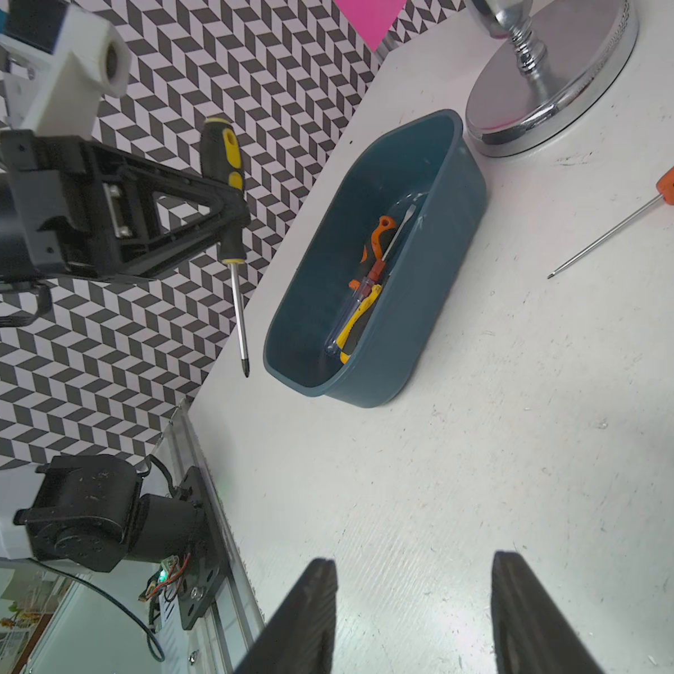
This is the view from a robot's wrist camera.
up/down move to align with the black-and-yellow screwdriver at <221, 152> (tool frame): up: 87 mm
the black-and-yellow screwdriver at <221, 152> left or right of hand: left
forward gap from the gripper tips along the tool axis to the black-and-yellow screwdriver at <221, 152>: 219 mm
